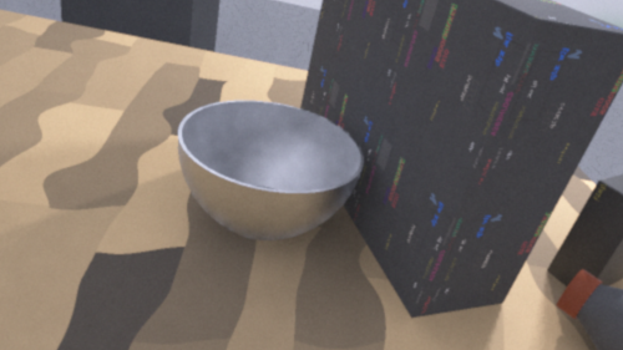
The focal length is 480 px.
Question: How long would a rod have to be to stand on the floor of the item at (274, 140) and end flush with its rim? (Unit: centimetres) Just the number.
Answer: 5.9

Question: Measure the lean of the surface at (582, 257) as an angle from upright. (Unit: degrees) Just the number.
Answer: 0

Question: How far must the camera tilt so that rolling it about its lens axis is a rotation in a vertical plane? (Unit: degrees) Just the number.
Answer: 31

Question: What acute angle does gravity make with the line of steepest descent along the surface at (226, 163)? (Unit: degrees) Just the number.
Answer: 37

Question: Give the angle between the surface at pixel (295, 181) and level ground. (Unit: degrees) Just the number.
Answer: 48

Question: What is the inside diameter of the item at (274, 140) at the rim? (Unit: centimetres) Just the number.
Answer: 11.9

